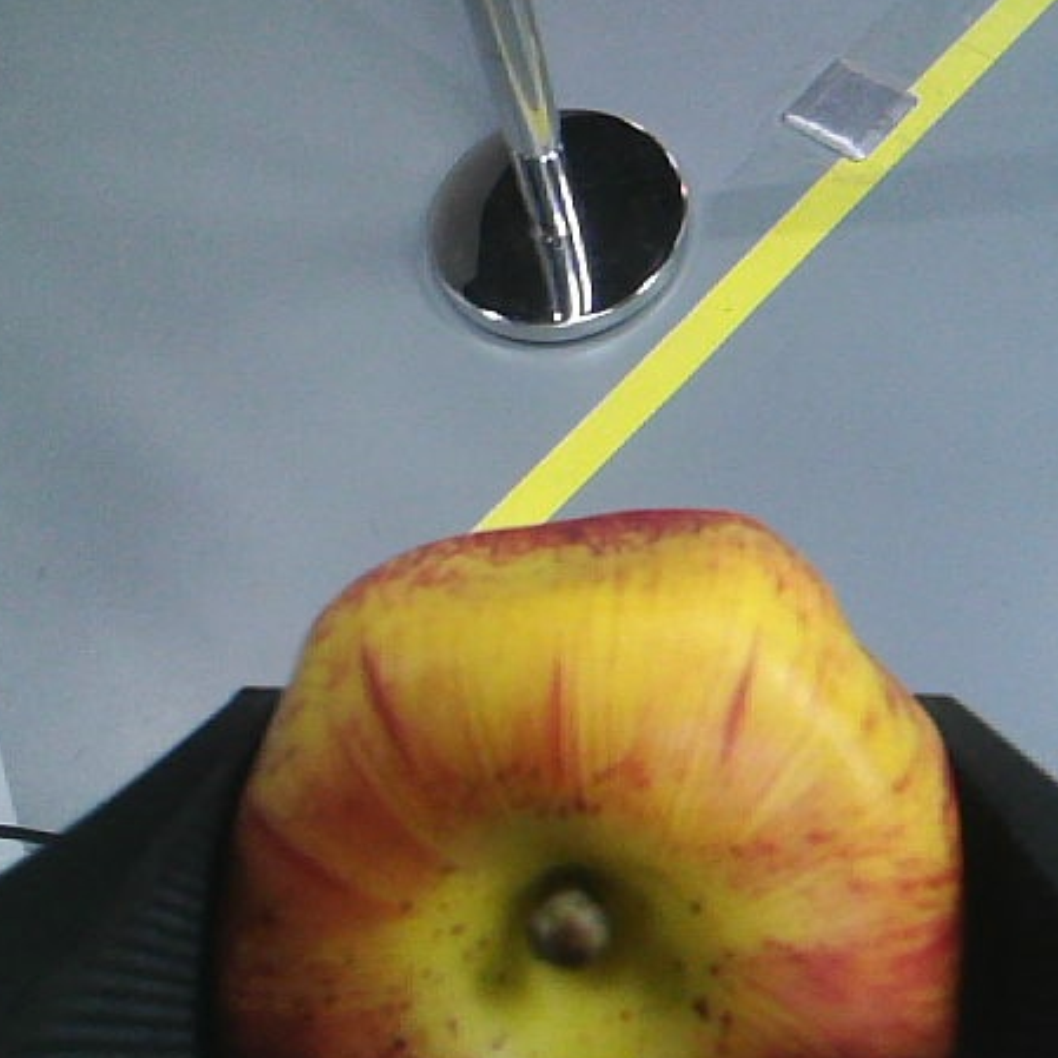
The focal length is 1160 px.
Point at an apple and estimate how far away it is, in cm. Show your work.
Position in the image: (597, 816)
Endpoints: (241, 799), (953, 799)
Apparent size = 953 - 241 = 712 px
Physical size ≈ 6.2 cm
Distance from the camera = focal length * physical size / apparent size = 1160 * 6.2 / 712 = 10.1 cm
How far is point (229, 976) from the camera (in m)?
0.098
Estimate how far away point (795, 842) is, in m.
0.094
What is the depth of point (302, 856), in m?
0.097
